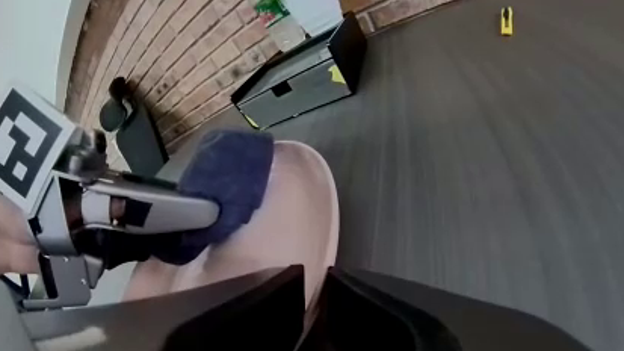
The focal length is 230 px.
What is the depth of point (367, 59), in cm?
39.5
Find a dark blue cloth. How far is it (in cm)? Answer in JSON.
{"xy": [228, 170], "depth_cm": 19.9}
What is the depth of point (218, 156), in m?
0.20
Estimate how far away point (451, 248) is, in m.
0.11
